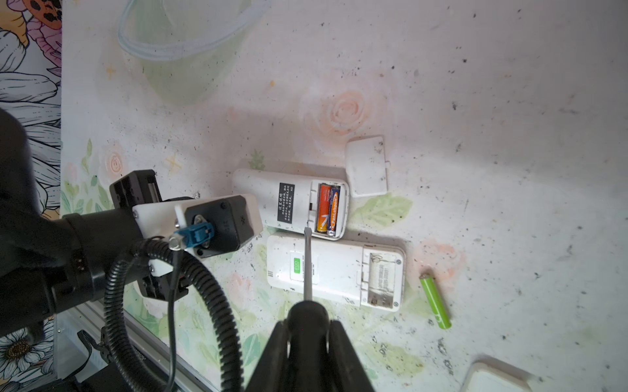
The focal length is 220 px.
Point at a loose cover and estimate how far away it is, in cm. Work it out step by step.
Location: (367, 165)
Edges: (345, 169), (387, 164)
Apparent span = √((387 - 345)² + (169 - 164)²) = 42 px
Real span ≈ 3.8 cm
Depth = focal length · real span / apparent span = 220 · 3.8 / 42 = 19.9 cm
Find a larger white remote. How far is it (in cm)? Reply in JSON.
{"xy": [332, 268], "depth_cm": 21.0}
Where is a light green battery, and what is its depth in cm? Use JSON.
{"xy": [437, 302], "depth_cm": 18.6}
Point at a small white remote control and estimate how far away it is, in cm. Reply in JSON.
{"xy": [269, 200], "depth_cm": 23.0}
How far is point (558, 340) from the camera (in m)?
0.164
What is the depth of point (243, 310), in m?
0.283
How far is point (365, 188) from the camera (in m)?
0.207
